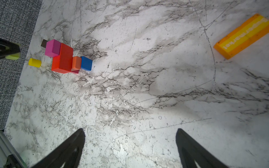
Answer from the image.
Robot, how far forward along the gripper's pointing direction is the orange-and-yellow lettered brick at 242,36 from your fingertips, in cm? 8.0 cm
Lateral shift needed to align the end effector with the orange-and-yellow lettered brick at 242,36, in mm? 158 mm right
